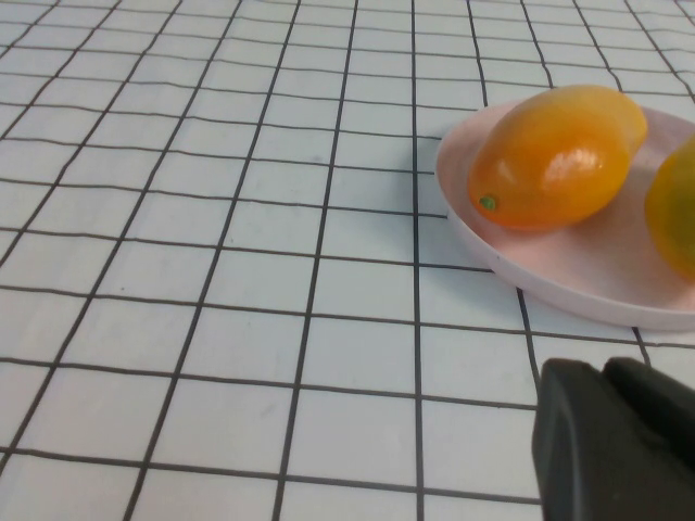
> Is the gap between the camera and the spot at (283,234) smaller than 44 cm?
yes
> Quick one: the spot at (603,267) or the spot at (552,468), which is farther out from the camera?
spot at (603,267)
> Estimate how far from the lens the spot at (636,51) is. Report lengths in cm.
49.7
> Say which is nearer to the lens: the spot at (689,417) or the spot at (348,269).
spot at (689,417)
> How far into the scene is the spot at (577,182), counting from the camera? Report lengths in cm.
29.6
> In three-dimensional space, how far apart are the spot at (577,182) and the spot at (603,267)? Report lengths in cm.
4.7
